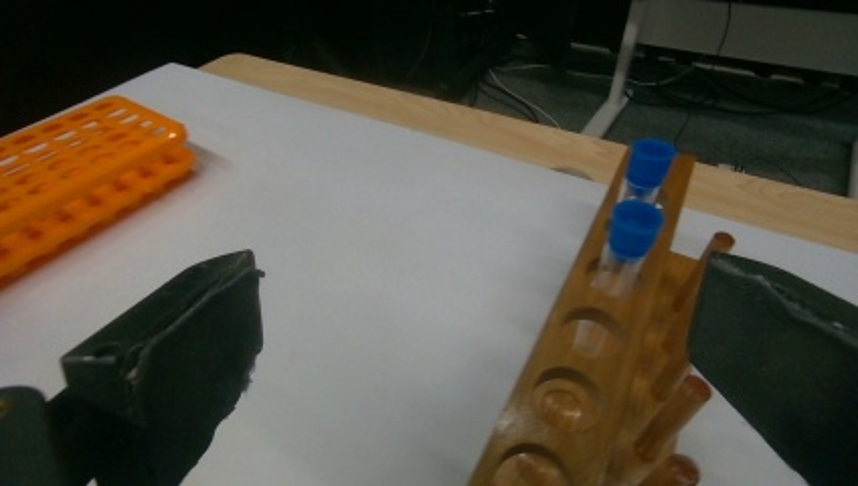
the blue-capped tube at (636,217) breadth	13 millimeters.
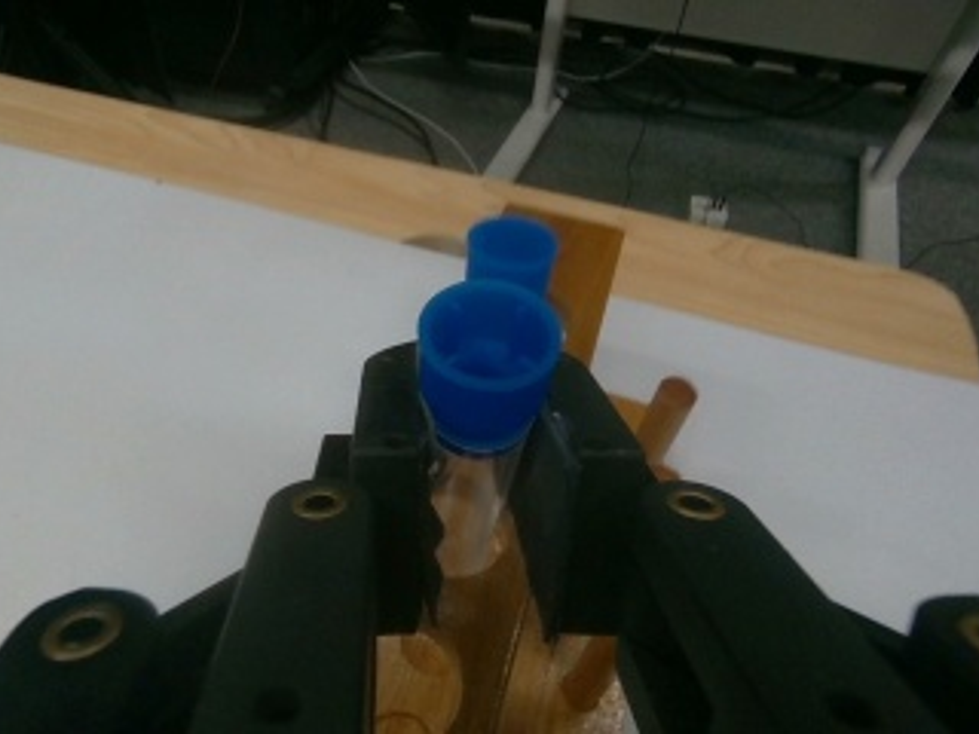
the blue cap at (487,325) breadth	15 millimeters.
